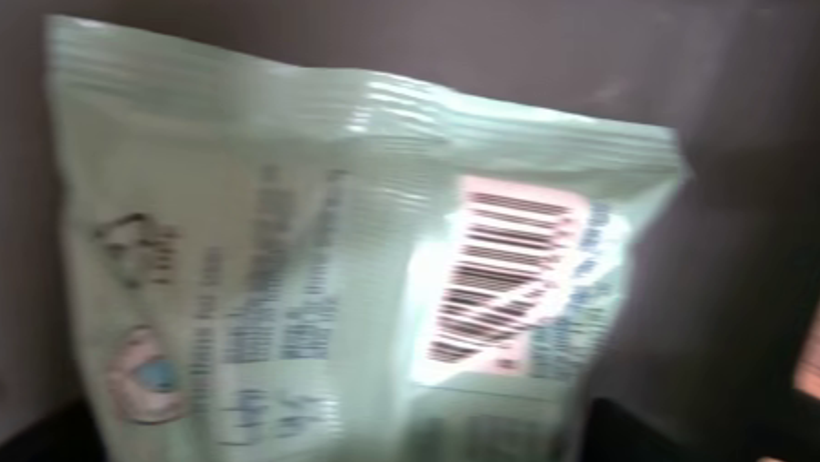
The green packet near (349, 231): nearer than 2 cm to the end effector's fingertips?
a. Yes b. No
b
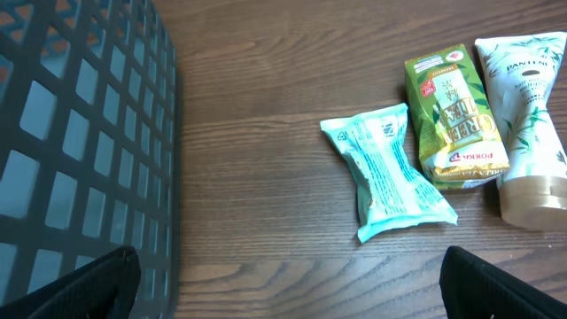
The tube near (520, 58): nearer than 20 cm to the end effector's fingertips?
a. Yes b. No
b
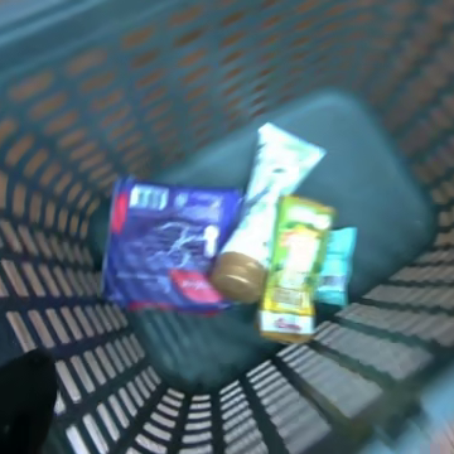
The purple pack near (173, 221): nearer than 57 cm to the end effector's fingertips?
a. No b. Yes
b
